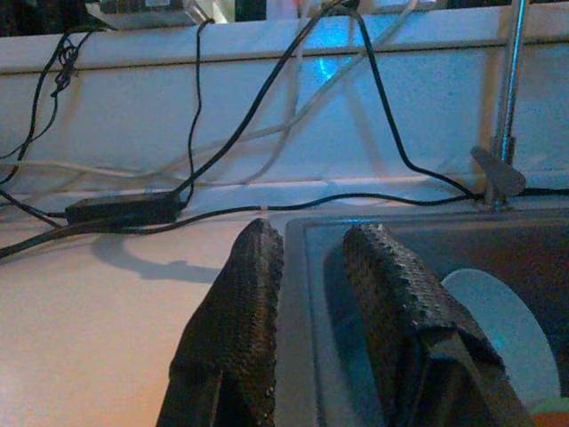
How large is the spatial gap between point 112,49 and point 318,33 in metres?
0.250

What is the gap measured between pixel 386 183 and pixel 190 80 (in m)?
0.285

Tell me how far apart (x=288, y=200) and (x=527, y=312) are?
0.309 meters

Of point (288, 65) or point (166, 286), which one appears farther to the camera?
point (288, 65)

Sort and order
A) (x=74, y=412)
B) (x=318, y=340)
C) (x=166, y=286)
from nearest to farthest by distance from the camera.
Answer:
(x=74, y=412), (x=318, y=340), (x=166, y=286)

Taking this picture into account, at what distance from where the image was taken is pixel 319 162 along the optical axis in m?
0.480

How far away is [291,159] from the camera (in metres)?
0.480

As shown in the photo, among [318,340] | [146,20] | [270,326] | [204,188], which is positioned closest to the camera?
[270,326]

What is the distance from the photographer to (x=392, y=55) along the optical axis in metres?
0.427

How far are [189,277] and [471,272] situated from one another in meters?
0.306

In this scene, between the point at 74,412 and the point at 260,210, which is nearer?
the point at 74,412

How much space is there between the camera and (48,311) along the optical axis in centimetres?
25.1

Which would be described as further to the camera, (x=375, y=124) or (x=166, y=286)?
(x=375, y=124)

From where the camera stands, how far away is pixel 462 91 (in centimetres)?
43.9

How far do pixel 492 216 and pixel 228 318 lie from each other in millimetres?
432

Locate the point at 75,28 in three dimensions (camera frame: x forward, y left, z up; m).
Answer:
(0.428, 0.257, 0.225)

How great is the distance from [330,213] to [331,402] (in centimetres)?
30.6

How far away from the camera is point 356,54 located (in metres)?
0.426

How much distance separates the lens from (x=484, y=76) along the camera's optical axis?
43.2cm

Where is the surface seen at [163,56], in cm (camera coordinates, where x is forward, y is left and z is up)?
(43.6, 15.3, 19.5)

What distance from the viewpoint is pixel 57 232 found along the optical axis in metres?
0.384

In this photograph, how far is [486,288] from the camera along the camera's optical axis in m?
0.405

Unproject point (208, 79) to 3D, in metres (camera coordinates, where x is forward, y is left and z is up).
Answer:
(0.447, 0.100, 0.170)
